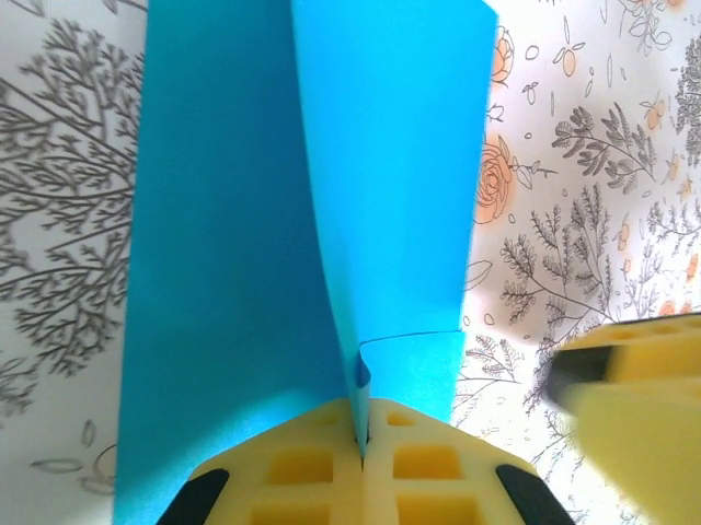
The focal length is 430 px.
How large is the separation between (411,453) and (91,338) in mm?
60

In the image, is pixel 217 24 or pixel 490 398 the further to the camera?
pixel 490 398

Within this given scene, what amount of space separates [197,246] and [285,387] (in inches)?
1.61

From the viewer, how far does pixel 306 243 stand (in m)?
0.102

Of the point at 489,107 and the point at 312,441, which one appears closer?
the point at 312,441

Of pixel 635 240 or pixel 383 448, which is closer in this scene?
pixel 383 448

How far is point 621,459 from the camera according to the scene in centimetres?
9.5

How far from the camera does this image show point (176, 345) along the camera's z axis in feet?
0.284

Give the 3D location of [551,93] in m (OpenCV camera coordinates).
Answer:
(0.073, -0.063, 0.156)

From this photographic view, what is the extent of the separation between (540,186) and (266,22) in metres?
0.117

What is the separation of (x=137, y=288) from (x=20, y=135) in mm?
31

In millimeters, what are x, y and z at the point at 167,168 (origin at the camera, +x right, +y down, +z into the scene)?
(-36, -18, 81)

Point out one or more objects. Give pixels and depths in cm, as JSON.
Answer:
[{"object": "floral table", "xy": [581, 208], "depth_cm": 18.3}]

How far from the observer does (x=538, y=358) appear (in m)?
0.179

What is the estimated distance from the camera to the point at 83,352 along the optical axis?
0.077m

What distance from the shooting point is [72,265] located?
0.074m

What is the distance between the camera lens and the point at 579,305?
0.196m

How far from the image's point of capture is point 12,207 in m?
0.067
